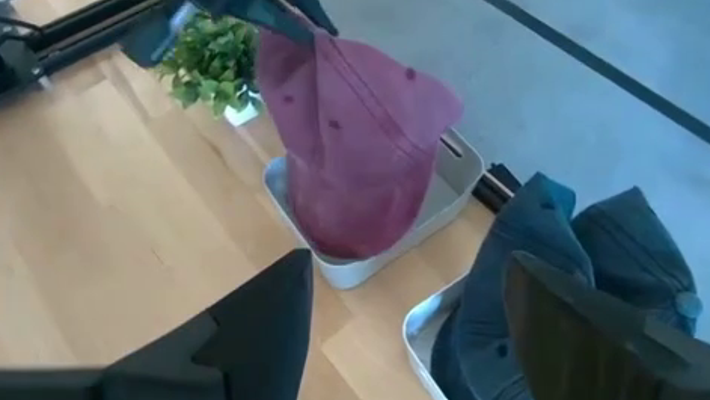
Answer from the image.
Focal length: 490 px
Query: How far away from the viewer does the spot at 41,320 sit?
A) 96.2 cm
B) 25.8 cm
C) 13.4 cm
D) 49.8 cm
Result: D) 49.8 cm
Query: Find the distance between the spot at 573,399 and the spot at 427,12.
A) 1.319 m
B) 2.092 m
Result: B) 2.092 m
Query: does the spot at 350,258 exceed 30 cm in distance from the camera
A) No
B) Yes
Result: B) Yes
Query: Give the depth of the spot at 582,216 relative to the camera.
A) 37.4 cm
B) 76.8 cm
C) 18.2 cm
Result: A) 37.4 cm
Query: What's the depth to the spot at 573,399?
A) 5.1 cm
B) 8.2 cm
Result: B) 8.2 cm
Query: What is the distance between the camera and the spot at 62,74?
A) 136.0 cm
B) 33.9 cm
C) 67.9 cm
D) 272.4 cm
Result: C) 67.9 cm
